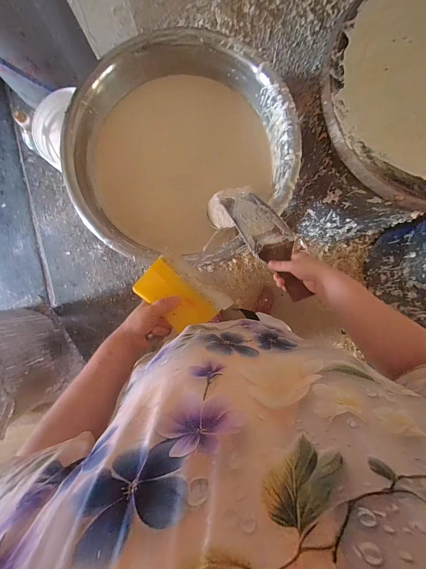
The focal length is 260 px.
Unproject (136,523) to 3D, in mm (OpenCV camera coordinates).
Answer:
(-45, 141, 153)

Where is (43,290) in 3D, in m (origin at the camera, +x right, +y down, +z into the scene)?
(-0.837, 0.032, 1.276)

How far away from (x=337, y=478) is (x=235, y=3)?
114.4 centimetres

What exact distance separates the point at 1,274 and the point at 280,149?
1375mm

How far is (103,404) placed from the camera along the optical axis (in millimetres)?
376

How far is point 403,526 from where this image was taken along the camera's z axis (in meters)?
0.142

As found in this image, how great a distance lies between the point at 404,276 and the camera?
98.8cm

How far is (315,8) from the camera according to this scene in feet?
2.739

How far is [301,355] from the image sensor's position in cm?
29.6

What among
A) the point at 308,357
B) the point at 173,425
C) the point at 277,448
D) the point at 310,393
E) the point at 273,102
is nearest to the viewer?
the point at 277,448

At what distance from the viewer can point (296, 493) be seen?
16.2 centimetres

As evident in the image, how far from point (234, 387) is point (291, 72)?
4.294 feet

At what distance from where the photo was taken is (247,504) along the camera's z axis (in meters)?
0.156

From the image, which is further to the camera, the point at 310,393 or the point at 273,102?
the point at 273,102

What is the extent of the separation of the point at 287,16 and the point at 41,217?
4.165 feet

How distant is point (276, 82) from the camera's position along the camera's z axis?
2.009 ft

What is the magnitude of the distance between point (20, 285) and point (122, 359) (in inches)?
47.44

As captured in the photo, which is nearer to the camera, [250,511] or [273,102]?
[250,511]

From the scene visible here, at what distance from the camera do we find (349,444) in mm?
185

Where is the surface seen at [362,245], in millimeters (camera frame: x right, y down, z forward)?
(728, -189, 1258)

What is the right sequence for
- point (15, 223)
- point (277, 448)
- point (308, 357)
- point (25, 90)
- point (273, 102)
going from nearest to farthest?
point (277, 448) → point (308, 357) → point (273, 102) → point (25, 90) → point (15, 223)

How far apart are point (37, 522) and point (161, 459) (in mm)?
97

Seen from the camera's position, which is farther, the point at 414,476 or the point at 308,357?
the point at 308,357
